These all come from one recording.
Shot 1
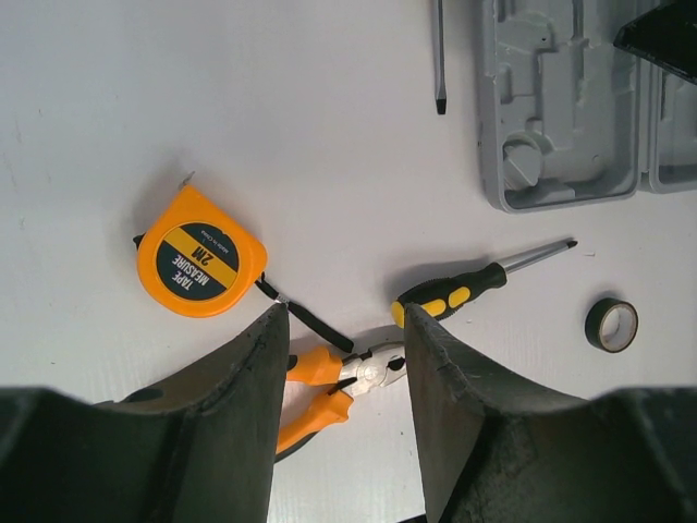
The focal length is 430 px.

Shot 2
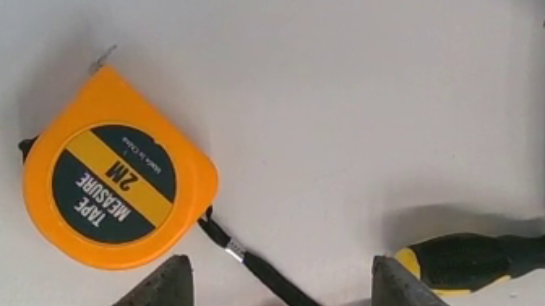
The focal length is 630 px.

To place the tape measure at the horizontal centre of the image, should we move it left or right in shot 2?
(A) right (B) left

(A)

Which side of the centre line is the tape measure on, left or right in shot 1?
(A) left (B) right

(A)

